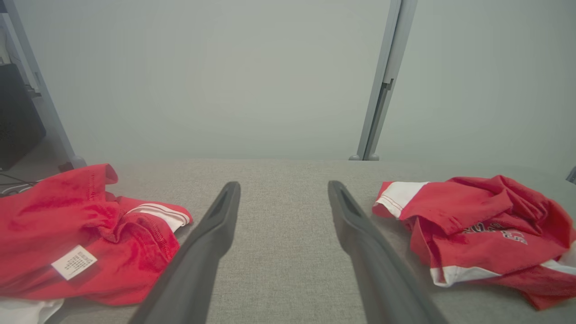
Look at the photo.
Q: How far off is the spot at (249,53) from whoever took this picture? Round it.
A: approximately 61 cm
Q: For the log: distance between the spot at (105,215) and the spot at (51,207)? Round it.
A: approximately 5 cm
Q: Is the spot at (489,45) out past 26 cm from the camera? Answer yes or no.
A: yes
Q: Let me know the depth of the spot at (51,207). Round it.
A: approximately 22 cm
